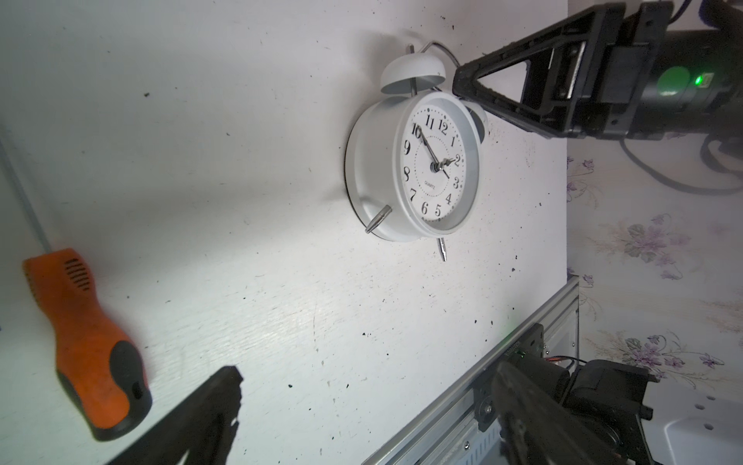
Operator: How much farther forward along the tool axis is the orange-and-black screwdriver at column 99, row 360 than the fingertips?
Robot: The orange-and-black screwdriver at column 99, row 360 is 1.5 cm ahead.
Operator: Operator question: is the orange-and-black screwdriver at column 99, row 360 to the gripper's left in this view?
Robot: yes
